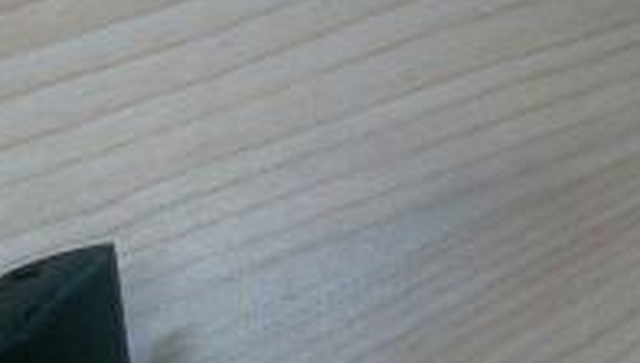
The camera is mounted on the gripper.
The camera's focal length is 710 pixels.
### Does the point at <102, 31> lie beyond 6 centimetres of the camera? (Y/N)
Y

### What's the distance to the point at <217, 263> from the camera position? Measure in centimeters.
approx. 11 centimetres

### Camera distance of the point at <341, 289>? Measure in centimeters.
approx. 10 centimetres

